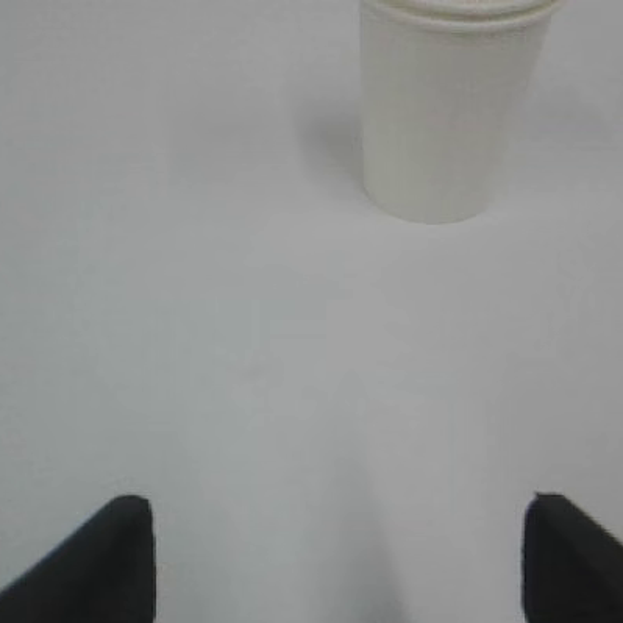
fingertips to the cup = Right 3 cm, then up 7 cm, then forward 16 cm.
